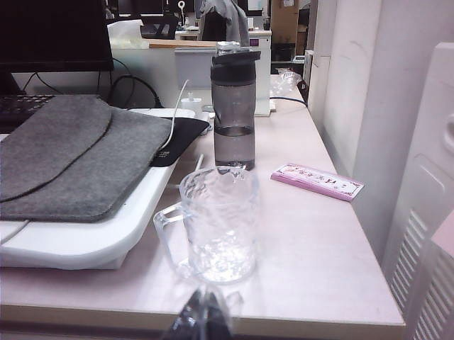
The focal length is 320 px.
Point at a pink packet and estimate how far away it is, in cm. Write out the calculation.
Pixel: (318, 182)
Endpoints: (277, 169), (358, 193)
Apparent size = √((358 - 277)² + (193 - 169)²) = 84 px
Real size ≈ 13.2 cm
Distance = focal length × real size / apparent size = 320 × 13.2 / 84 = 50.3 cm
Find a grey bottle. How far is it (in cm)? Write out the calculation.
Pixel: (235, 106)
Endpoints: (213, 109), (253, 110)
Apparent size = √((253 - 213)² + (110 - 109)²) = 40 px
Real size ≈ 6.4 cm
Distance = focal length × real size / apparent size = 320 × 6.4 / 40 = 51.2 cm
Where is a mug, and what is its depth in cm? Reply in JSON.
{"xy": [216, 225], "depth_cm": 29.7}
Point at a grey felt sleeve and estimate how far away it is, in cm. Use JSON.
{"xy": [70, 156], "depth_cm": 43.3}
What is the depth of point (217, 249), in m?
0.314
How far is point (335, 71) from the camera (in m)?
0.725
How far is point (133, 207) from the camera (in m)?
0.346
